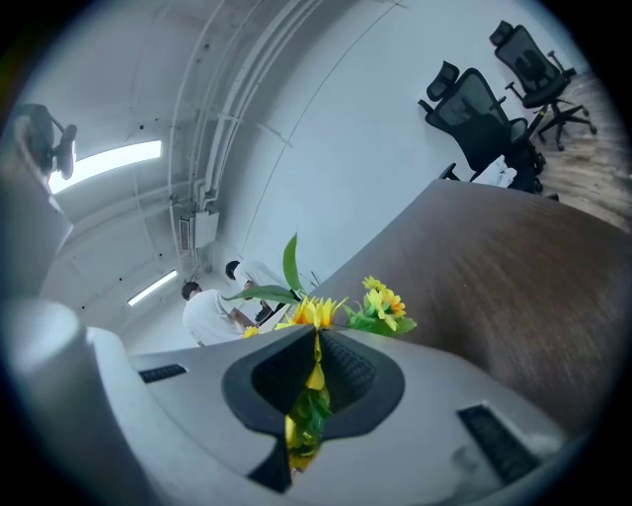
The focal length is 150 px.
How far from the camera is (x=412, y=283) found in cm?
25.1

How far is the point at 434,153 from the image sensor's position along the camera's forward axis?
105.5cm

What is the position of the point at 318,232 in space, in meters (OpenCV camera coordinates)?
(0.015, -0.266, 2.050)

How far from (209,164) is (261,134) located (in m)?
0.791

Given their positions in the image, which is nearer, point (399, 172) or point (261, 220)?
point (399, 172)

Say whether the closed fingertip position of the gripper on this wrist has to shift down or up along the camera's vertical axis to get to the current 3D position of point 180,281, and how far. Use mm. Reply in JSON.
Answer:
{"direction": "down", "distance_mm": 720}

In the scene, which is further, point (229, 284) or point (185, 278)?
point (229, 284)

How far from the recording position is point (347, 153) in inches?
55.89

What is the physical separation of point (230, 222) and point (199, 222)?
24.93 inches

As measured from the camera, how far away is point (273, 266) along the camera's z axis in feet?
9.219

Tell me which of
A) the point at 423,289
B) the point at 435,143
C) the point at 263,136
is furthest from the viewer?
the point at 263,136

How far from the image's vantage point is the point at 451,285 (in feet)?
0.551

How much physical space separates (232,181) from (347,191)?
6.450 feet

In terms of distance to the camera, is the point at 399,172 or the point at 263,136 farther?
the point at 263,136

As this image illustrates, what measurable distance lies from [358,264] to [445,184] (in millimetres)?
432

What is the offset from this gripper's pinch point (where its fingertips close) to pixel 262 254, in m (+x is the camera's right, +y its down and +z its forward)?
(-1.062, -0.002, 2.681)

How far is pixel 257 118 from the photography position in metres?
1.547

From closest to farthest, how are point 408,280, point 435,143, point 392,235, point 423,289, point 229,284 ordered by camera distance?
point 423,289, point 408,280, point 392,235, point 435,143, point 229,284

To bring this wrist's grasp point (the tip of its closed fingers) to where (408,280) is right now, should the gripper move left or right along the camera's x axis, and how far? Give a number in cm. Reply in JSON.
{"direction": "right", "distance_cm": 18.8}

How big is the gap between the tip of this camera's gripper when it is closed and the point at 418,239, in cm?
35.9

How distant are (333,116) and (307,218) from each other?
1285 millimetres

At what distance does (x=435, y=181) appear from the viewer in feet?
1.518

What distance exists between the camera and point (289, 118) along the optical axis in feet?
4.681

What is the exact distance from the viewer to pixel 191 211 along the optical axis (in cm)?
210.0

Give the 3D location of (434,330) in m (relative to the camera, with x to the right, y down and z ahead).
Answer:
(0.147, 0.099, 0.147)

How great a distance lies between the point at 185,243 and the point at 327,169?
281.4cm

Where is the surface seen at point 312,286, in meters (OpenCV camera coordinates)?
(-0.086, 0.610, 2.611)
